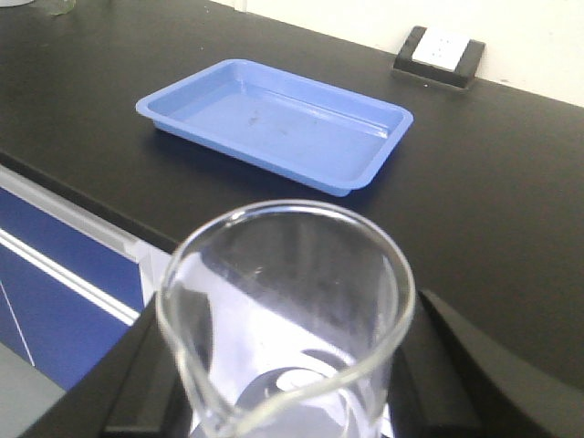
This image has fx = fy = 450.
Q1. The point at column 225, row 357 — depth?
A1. 4.1 in

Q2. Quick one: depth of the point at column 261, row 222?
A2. 4.8 in

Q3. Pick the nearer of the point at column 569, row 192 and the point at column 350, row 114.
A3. the point at column 569, row 192

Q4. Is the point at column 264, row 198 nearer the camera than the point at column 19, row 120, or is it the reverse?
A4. the point at column 264, row 198

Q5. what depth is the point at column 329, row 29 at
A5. 40.9 in

